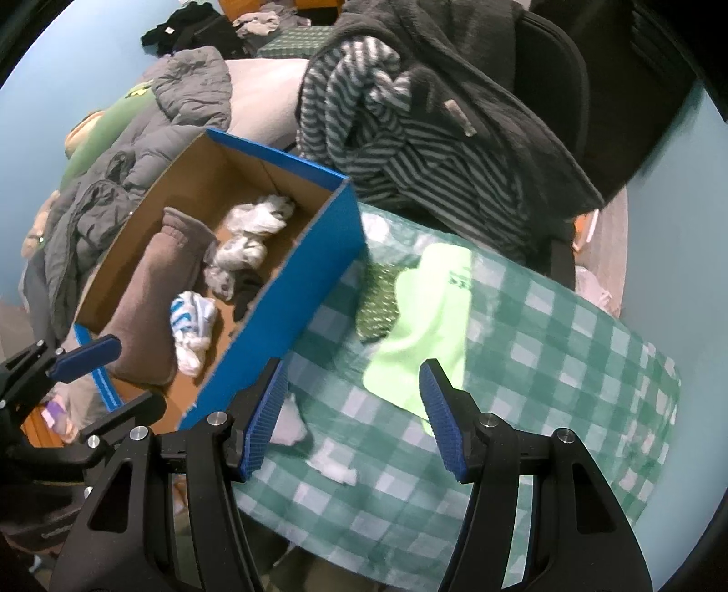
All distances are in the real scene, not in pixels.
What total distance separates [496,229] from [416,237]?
25.2cm

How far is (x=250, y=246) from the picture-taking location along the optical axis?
285 millimetres

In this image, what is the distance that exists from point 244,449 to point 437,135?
1.608 ft

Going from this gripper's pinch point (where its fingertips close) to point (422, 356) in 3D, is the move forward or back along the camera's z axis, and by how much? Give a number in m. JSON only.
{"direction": "forward", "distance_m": 0.127}

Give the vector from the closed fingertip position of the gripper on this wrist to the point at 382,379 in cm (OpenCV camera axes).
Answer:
(2.8, 4.5, 13.2)

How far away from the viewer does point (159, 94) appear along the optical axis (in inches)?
28.92

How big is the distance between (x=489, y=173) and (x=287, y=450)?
1.559 ft

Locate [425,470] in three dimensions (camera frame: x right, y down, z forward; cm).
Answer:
(7.2, 17.2, 23.0)

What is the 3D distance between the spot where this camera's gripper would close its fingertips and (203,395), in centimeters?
12.0

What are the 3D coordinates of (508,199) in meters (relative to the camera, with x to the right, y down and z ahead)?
(0.253, -0.154, 0.388)

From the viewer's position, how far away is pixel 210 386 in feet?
0.572

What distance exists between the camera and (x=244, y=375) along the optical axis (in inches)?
8.50

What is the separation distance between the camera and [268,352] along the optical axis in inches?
9.37

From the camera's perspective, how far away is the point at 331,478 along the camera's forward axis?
9.02 inches

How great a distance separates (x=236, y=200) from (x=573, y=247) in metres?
0.858

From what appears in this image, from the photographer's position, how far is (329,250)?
23.8cm

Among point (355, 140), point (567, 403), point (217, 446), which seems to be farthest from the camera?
point (355, 140)

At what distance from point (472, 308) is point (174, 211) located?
0.338m

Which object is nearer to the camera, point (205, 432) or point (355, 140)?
point (205, 432)

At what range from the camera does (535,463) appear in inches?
2.37

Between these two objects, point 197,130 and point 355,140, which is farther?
point 197,130

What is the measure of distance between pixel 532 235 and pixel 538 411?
11.95 inches

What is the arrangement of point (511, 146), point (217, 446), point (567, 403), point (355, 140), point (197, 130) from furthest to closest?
point (197, 130) > point (355, 140) > point (511, 146) > point (567, 403) > point (217, 446)

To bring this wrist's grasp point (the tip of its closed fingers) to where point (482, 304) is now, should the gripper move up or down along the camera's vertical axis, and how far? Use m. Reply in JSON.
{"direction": "up", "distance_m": 0.026}

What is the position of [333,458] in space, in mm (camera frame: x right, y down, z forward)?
(-19, 163, 246)

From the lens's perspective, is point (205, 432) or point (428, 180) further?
point (428, 180)

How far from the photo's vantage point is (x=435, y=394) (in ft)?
0.319
